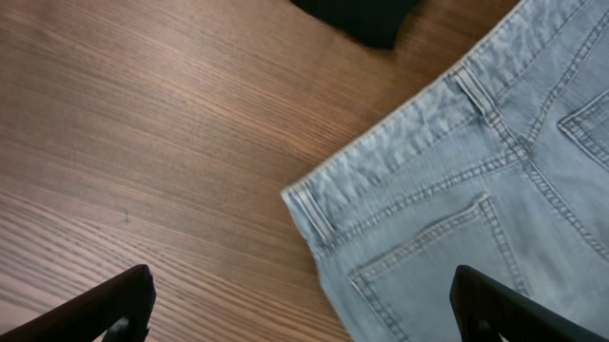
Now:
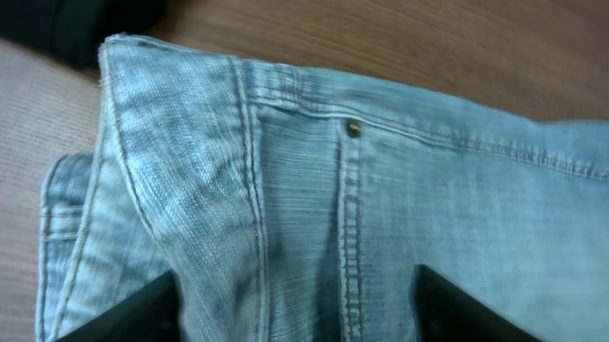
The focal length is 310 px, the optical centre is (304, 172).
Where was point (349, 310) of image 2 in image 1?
on the gripper
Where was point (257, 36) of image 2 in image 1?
[477, 19]
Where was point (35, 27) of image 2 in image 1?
[345, 14]
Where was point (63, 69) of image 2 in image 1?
[350, 41]
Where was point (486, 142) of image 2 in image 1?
out of view
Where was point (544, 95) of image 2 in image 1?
out of view
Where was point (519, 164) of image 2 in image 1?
out of view
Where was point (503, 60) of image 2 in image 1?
out of view
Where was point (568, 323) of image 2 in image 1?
out of view
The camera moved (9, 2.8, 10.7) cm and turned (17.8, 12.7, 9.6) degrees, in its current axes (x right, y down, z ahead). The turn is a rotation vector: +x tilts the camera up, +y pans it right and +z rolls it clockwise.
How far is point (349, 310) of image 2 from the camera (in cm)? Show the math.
Same point in image 1: it moves with the camera, so can't triangulate
Depth by eye: about 7.1 cm
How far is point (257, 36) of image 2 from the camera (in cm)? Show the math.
Same point in image 1: (477, 19)
Lens distortion: small
Corrected for the turn = (477, 19) rotated by (-17.8, -12.7, -9.6) degrees = (368, 117)
Shift in x = 368 - 257 = 111 px
Pixels from centre = 368 - 304 = 64 px
Depth = (focal length * move right - pixels from centre * move ahead) / shift = (310 * 9 - 64 * 10.7) / 111 = (2790 - 684.8) / 111 = 2105.2 / 111 = 19.0 cm
